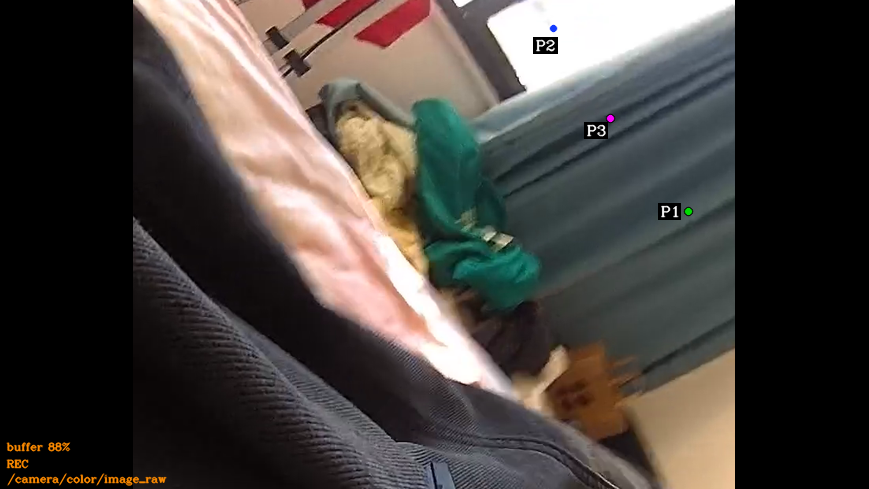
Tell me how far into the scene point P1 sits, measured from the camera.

Approx. 1.87 m.

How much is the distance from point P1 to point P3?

Approx. 0.45 m.

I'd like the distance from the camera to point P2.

Approx. 1.79 m.

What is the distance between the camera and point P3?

Approx. 1.70 m.

